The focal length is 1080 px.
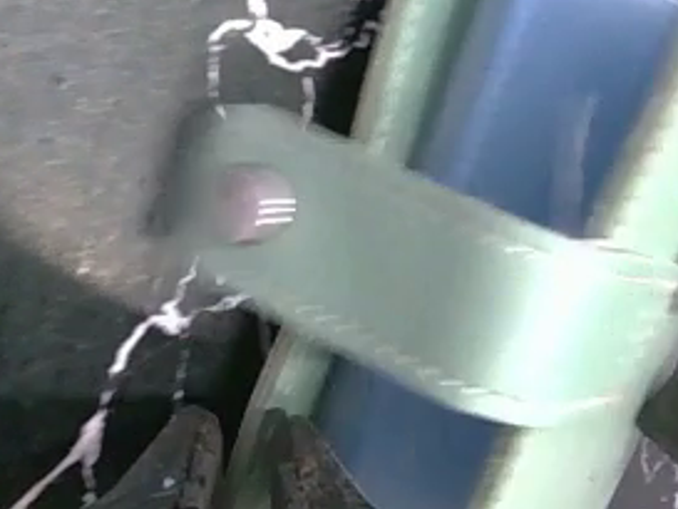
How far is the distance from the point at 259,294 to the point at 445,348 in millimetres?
23

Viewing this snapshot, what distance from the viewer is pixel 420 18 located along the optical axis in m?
0.141

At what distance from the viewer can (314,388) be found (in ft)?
0.482

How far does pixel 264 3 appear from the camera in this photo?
0.444 feet

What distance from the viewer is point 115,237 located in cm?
13.2

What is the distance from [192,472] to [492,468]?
38mm

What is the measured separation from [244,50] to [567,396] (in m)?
0.058

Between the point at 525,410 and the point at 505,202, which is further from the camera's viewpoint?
the point at 505,202

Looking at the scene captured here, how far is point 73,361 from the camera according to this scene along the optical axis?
0.436 ft

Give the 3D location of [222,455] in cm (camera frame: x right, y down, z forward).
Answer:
(-1.7, 2.9, 15.2)

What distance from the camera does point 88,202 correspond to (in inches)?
5.04

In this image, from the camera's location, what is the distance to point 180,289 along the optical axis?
0.458 ft

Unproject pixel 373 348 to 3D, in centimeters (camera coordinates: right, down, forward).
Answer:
(0.4, 1.1, 12.2)

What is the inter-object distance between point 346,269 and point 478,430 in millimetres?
28

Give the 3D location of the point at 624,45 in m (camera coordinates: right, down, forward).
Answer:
(0.038, -0.028, 0.147)

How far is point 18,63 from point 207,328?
4.4cm

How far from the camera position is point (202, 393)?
14.7cm

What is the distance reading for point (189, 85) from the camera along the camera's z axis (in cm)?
13.2

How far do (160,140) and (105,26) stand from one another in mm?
16

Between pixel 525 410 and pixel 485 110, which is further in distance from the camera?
pixel 485 110
